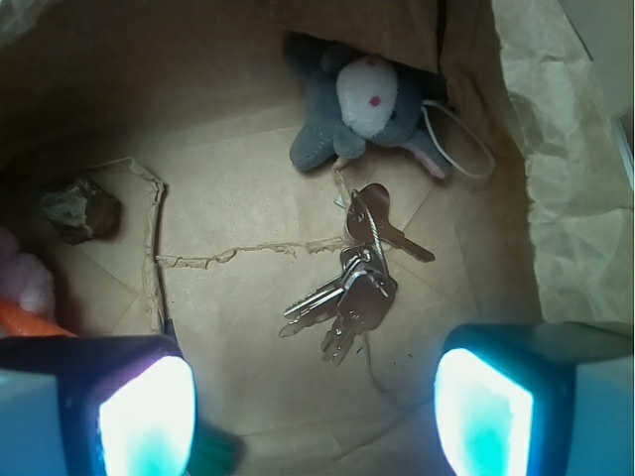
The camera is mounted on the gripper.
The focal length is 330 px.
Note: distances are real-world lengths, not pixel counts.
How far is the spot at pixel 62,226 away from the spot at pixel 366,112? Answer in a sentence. Taking depth into account, the spot at pixel 62,226 and the spot at pixel 366,112 are 14.7 centimetres apart.
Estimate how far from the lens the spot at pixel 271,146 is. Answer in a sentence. Looking through the camera, the spot at pixel 271,146 is about 17.5 centimetres away.
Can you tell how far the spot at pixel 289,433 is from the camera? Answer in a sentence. The picture puts the spot at pixel 289,433 at a depth of 15.9 centimetres.
